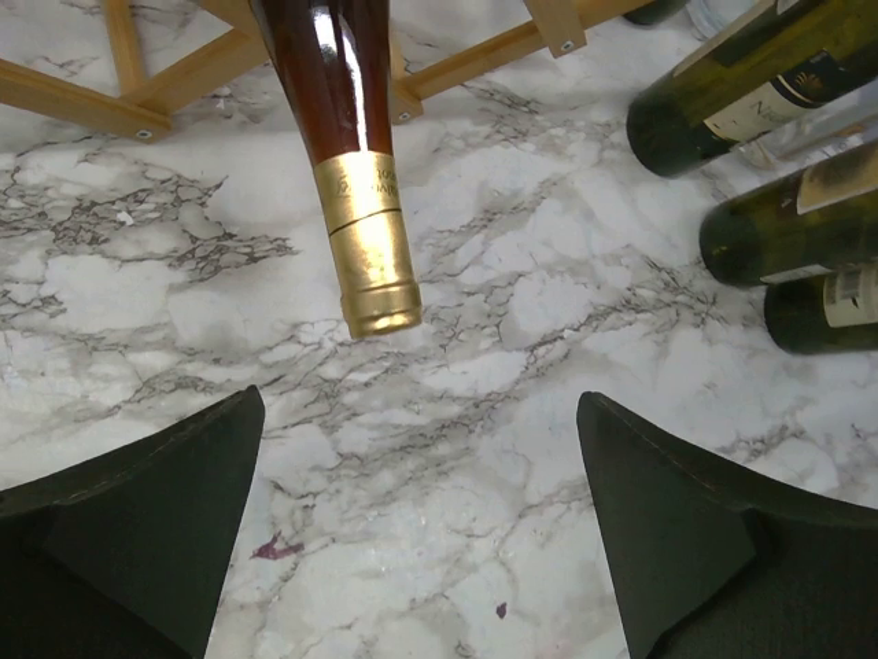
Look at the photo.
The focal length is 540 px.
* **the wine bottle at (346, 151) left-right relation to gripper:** left
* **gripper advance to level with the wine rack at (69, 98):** 15.6 cm
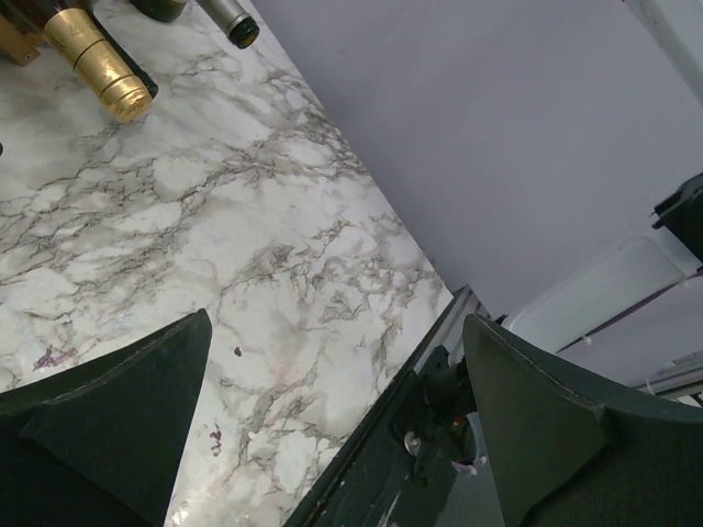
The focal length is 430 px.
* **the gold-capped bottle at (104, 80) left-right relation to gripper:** left
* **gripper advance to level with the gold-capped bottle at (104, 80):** 17.9 cm
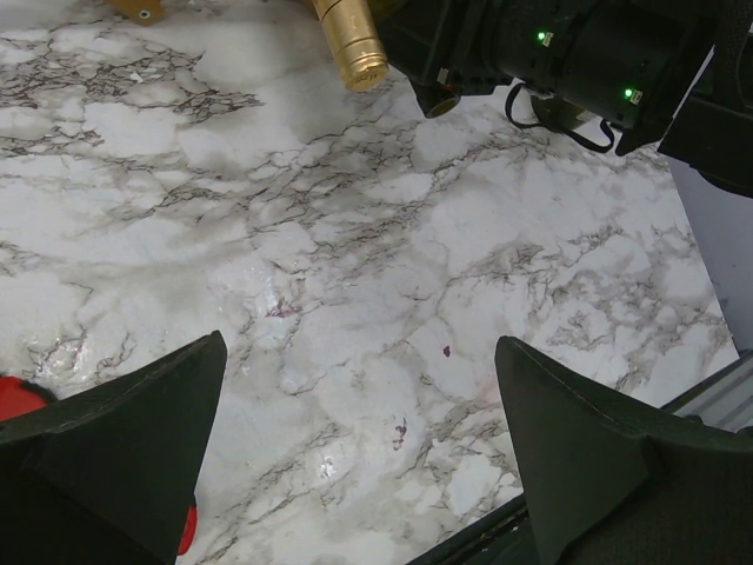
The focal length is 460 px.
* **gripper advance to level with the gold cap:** 17.8 cm
